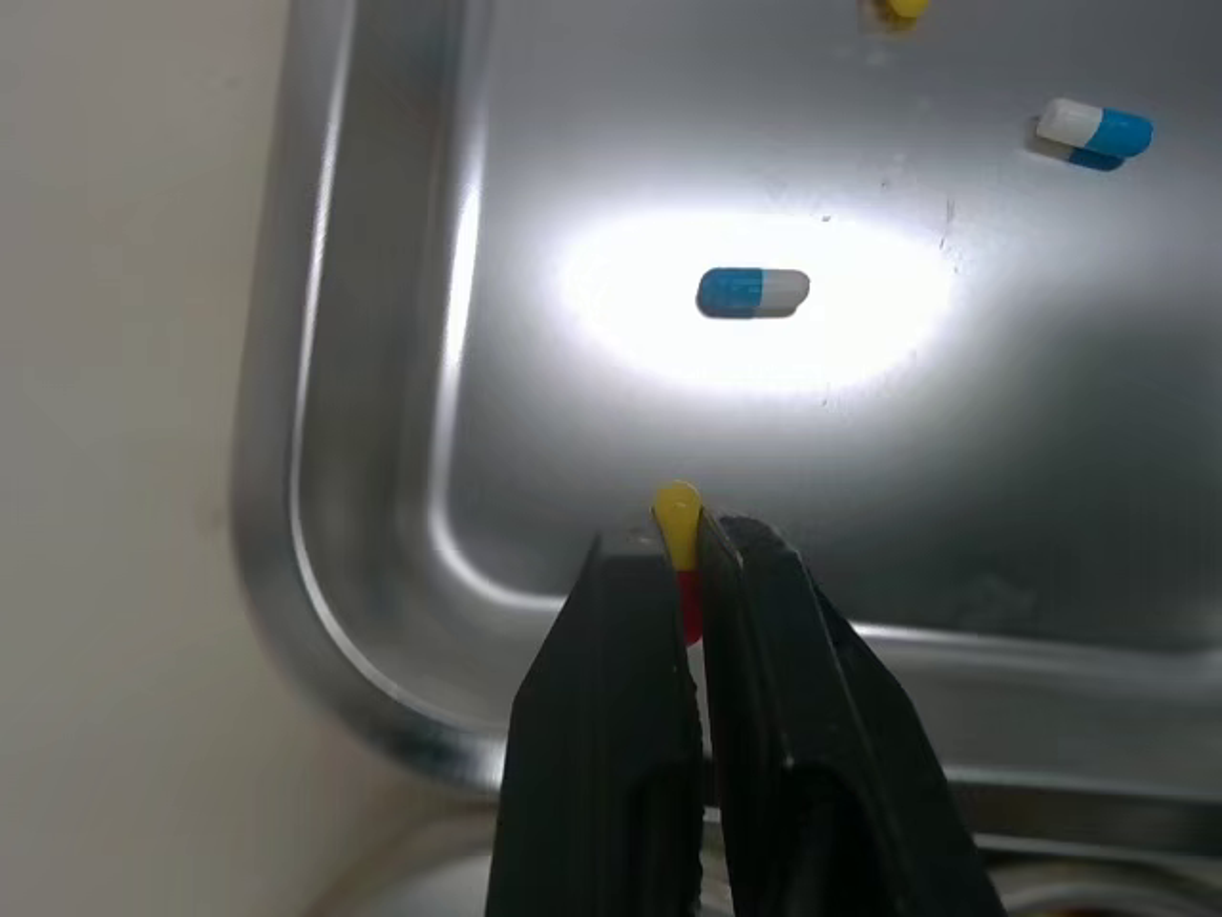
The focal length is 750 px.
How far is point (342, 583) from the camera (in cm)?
12.5
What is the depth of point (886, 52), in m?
0.154
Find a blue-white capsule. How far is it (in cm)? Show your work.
Position in the image: (732, 291)
Edges: (697, 293), (808, 293)
Size in the image = 808 - 697 = 111 px
Physical size ≈ 2.2 cm
Distance from the camera = focal length * physical size / size in the image = 750 * 2.2 / 111 = 14.9 cm
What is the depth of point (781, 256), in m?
0.149
